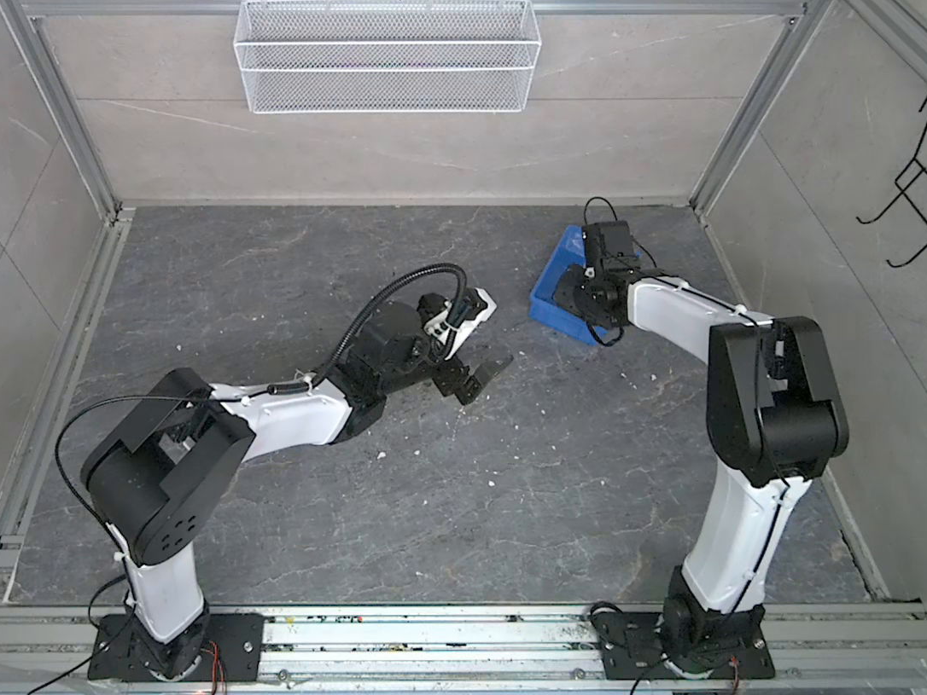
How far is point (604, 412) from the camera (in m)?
0.959
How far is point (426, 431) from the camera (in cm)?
93.5
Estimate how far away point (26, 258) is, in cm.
96.6
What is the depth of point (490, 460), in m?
0.906
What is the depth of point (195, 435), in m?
0.528
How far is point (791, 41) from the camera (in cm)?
98.1
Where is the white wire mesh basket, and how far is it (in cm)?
(310, 65), 90.0 cm
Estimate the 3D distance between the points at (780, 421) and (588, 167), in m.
0.745
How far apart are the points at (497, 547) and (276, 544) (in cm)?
29.4
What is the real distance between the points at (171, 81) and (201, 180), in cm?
21.7
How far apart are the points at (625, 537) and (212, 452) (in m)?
0.626
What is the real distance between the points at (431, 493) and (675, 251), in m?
0.663
